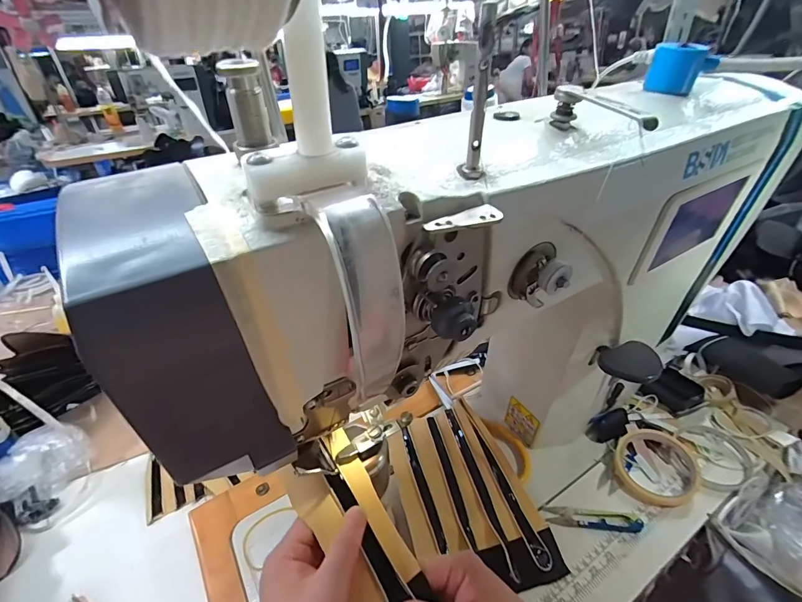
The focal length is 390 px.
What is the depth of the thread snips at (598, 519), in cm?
45.6
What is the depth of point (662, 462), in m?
0.479
